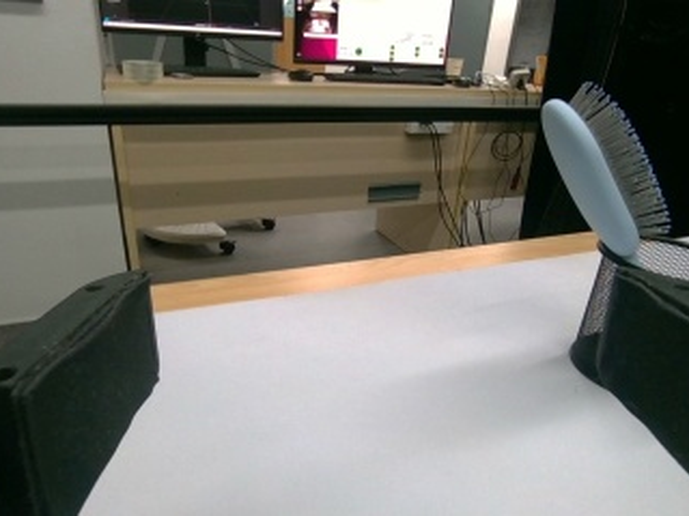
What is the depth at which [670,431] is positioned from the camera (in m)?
0.08

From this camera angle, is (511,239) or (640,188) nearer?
(640,188)

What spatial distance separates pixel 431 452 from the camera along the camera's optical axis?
0.28 meters

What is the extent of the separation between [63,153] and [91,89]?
0.18 meters

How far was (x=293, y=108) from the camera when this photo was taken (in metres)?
1.10

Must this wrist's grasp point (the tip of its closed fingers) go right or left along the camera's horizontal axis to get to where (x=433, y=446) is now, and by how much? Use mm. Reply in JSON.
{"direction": "right", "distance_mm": 49}

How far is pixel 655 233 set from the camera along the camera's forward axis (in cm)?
31.9

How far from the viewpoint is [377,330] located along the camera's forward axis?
0.41m

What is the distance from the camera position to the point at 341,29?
1694 millimetres

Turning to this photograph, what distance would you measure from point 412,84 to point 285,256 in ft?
2.81

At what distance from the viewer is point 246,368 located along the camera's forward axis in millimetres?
342

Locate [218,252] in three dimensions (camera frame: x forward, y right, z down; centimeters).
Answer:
(201.0, -54.8, -2.3)

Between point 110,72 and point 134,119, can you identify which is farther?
point 110,72

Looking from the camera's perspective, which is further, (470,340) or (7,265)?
(7,265)

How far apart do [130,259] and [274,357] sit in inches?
47.03

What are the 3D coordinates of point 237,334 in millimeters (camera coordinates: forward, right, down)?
(382, -88, 63)

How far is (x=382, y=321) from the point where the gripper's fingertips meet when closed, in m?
0.31

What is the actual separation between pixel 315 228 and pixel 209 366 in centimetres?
199.2

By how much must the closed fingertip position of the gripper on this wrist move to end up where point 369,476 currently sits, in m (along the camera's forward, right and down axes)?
(0.148, 0.009, 0.115)

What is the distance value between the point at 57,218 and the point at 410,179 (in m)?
1.12

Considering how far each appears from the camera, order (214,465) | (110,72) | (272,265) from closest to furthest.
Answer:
(214,465) → (110,72) → (272,265)

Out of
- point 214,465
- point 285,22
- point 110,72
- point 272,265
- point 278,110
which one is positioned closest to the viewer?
point 214,465

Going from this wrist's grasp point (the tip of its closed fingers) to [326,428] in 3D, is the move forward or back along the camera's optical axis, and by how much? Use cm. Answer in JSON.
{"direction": "forward", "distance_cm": 17.9}

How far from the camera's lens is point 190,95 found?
4.048 feet

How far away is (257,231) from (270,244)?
0.17 meters

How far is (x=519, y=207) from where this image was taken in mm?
1936

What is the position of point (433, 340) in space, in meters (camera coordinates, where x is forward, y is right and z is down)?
(0.394, 0.074, 0.069)
